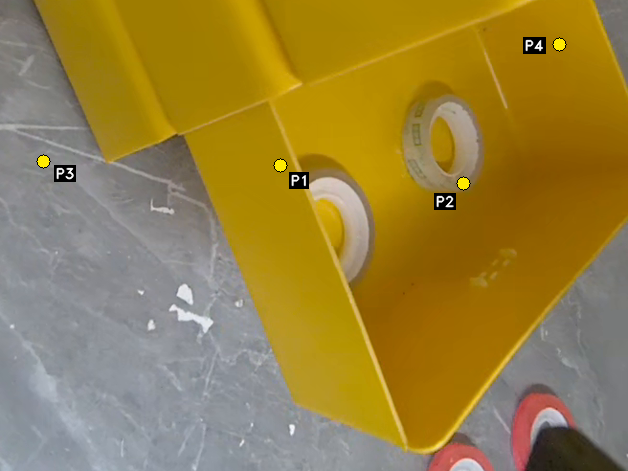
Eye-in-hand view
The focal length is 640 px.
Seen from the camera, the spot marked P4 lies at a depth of 12.3 inches.
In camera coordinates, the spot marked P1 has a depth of 7.5 inches.
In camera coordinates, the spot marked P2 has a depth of 12.2 inches.
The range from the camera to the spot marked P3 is 10.8 inches.
